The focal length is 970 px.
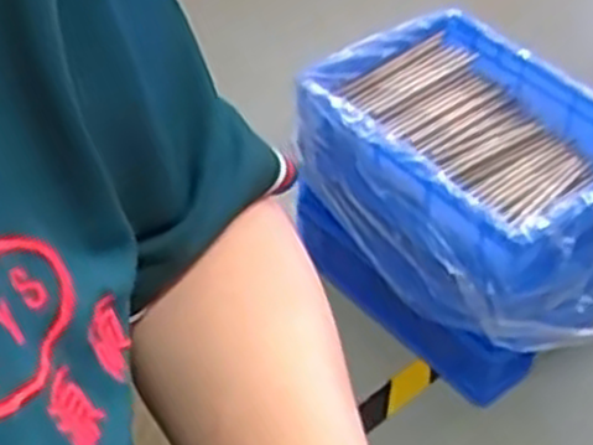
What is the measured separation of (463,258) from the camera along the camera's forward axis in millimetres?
1124

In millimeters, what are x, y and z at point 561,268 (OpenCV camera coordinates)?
(300, 51, 1063)

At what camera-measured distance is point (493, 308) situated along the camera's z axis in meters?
1.099

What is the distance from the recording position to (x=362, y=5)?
235.8cm

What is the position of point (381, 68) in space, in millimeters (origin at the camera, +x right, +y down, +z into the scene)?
(116, -201, 1280)

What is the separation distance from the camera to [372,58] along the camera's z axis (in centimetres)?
128.8

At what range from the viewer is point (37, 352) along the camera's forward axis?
22.3 cm

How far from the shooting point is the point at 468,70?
4.233 ft

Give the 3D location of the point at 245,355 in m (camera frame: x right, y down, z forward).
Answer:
(-0.015, 0.043, 0.316)

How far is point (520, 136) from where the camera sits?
1.240m

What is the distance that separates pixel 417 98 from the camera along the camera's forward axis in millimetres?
1269

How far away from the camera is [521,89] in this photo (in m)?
1.276
